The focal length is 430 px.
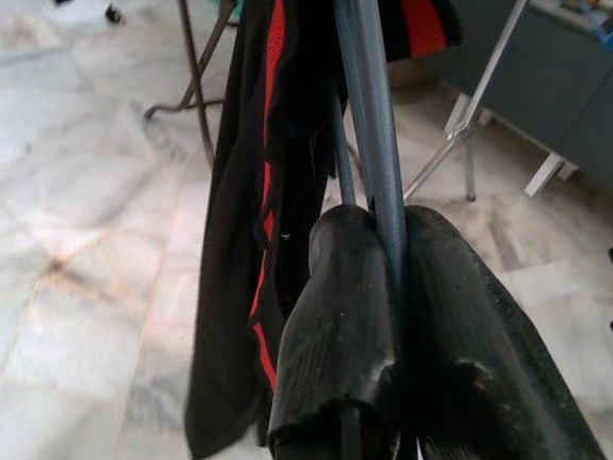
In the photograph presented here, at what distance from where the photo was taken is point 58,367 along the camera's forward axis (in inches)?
31.62

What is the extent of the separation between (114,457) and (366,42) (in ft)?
2.73

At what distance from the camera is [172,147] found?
1309mm

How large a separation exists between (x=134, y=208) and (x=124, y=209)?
0.075ft

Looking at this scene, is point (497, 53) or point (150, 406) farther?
point (497, 53)

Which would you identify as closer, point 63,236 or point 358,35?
point 358,35

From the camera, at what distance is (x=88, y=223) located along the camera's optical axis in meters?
1.04

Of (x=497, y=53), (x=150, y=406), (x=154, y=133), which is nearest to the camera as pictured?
(x=150, y=406)

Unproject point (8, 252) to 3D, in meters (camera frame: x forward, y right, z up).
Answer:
(0.948, -0.656, -0.049)

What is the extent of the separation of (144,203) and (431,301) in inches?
45.36

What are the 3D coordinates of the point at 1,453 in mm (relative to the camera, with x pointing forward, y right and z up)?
(702, -487, -356)

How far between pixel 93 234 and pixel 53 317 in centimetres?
22.9

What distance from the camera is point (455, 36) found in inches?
4.24

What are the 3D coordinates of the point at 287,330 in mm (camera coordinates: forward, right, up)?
(65, -3, -15)

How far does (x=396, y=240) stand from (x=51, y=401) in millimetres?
881

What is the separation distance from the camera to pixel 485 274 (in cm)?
6.6

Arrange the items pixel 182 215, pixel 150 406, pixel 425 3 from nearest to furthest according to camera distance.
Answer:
pixel 425 3, pixel 150 406, pixel 182 215

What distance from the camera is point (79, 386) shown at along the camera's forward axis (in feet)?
2.58

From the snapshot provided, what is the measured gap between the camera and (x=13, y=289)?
0.89 meters

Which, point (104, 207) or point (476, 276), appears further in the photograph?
point (104, 207)

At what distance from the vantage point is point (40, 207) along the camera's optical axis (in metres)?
1.05

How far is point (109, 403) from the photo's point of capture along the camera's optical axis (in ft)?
2.54

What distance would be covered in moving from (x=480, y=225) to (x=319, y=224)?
1.36 m
